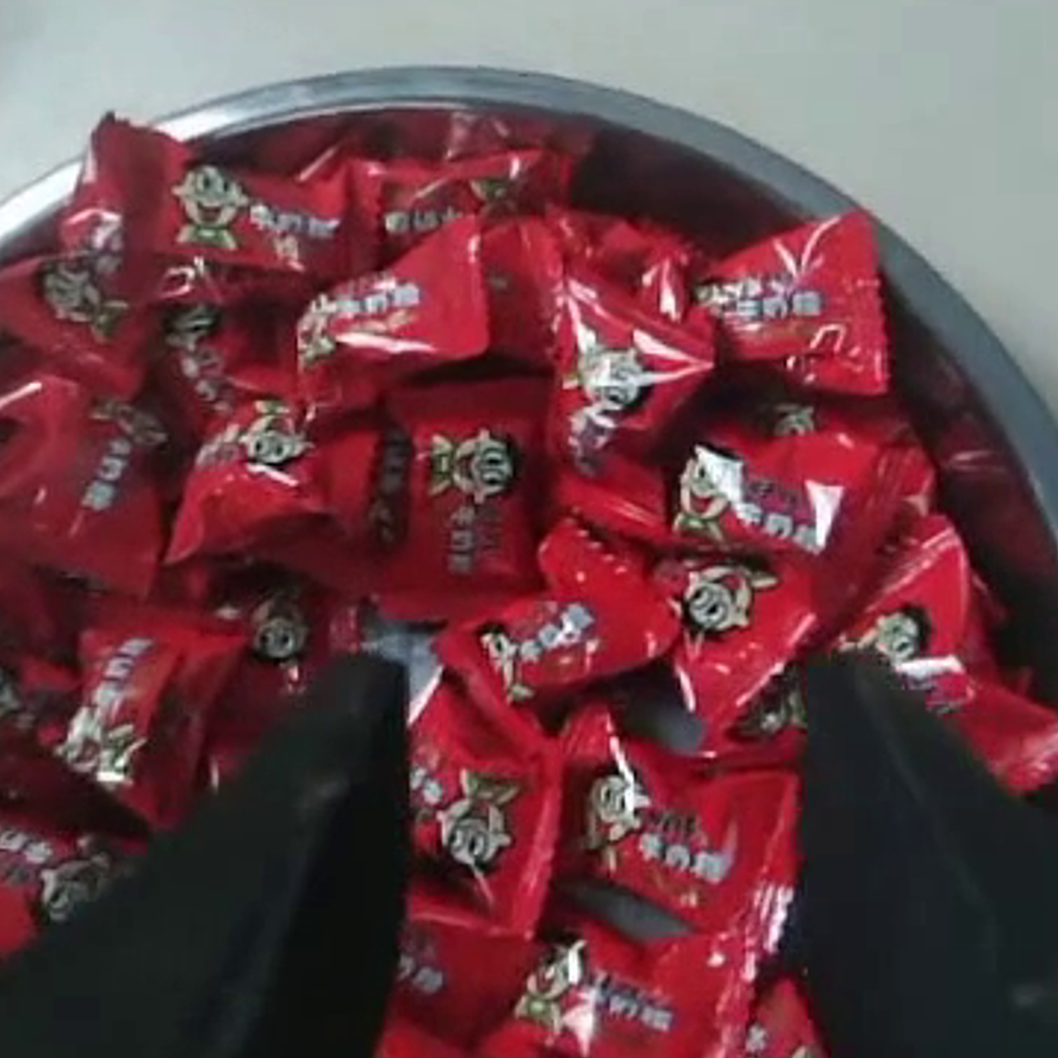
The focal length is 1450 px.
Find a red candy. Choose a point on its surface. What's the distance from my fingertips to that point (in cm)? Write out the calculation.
Where the fingertips would meet: pixel (607, 754), depth: about 12.0 cm
Red candy: pixel (791, 299), depth: about 23.5 cm
Ahead = object depth - fingertip depth = 23.5 - 12.0 = 11.5 cm
Right of the fingertips: about 2.9 cm
Down from the fingertips: about -4.3 cm
Distance = sqrt(ahead^2 + right^2 + down^2) = sqrt(11.5^2 + 2.9^2 + (-4.3)^2) = 12.6 cm
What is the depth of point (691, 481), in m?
0.235
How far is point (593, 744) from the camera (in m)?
0.237
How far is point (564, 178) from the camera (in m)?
0.263
